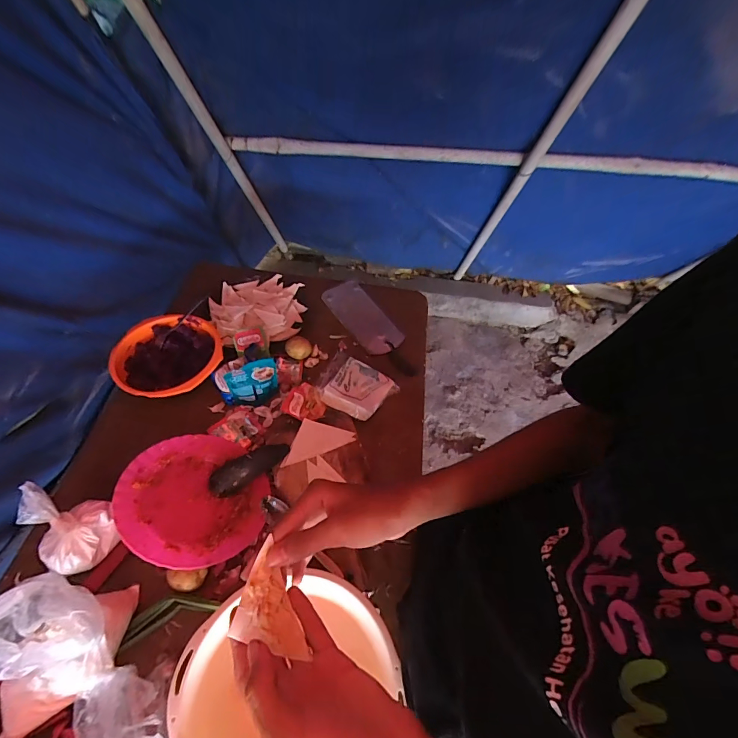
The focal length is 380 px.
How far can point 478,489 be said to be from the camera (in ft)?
1.21

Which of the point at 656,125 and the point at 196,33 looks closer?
the point at 196,33

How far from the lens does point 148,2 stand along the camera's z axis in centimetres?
82.6

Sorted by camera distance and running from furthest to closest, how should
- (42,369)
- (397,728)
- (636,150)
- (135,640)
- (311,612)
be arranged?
(636,150), (42,369), (135,640), (311,612), (397,728)

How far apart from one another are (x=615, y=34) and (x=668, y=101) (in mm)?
294

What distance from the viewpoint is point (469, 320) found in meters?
2.06

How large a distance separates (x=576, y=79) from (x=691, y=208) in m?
0.81

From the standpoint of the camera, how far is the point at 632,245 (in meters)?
1.65

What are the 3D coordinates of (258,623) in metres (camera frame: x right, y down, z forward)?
(-0.083, 0.191, 0.287)

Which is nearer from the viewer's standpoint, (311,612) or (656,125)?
(311,612)

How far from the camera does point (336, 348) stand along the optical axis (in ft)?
2.91

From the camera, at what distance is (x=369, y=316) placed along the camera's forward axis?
937 mm

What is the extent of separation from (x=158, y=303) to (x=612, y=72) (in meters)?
1.36

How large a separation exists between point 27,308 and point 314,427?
26.75 inches

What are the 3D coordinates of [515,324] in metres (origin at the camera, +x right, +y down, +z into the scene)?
(0.789, -0.238, 2.064)

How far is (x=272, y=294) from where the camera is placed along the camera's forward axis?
0.91m

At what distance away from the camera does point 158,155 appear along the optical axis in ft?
3.58

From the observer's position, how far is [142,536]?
53.5cm

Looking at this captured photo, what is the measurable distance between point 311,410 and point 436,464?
962 millimetres

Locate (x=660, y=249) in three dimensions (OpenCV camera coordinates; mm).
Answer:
(1262, -518, 1655)

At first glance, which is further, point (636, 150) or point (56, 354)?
point (636, 150)

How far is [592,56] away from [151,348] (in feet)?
3.94

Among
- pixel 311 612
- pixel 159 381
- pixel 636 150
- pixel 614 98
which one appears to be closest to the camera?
pixel 311 612
